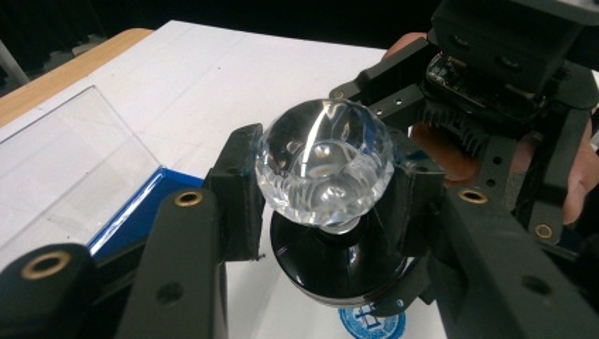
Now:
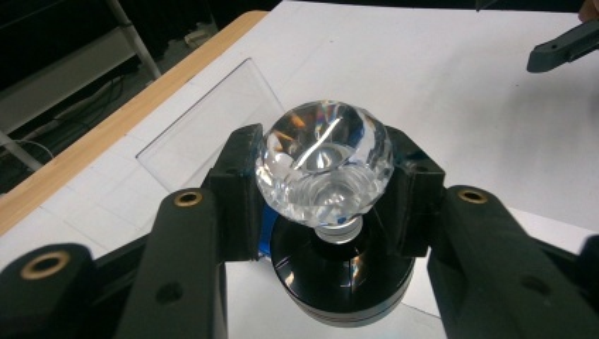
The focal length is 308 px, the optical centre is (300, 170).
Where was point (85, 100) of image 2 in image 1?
out of view
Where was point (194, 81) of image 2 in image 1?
[44, 106]
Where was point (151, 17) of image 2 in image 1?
[23, 23]
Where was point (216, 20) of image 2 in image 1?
[106, 34]
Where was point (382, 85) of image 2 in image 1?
[268, 117]
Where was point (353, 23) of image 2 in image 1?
[244, 50]
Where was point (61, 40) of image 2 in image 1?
out of view
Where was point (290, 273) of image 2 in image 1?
moved
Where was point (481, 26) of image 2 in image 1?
[364, 62]
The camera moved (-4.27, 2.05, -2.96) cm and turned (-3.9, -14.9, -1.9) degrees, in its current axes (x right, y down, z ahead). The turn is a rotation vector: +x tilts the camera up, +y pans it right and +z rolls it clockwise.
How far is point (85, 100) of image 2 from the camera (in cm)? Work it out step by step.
In image 1: out of view, so can't triangulate
Estimated depth ≈ 173.6 cm
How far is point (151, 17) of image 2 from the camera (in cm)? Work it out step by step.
In image 1: (23, 23)
Lens distortion: small
Without the rotation = (23, 23) rotated by (3.9, 14.9, 1.9) degrees = (141, 17)
Disparity in x = 141 − 151 = -10 px
Pixels from centre = 141 − 300 = -159 px
Depth = (focal length × move right − pixels from centre × move ahead) / disparity = (308 × (-4.27) − (-159) × (-2.96)) / (-10) = (-1315.16 − 470.64) / (-10) = -1785.8 / (-10) = 178.6 cm
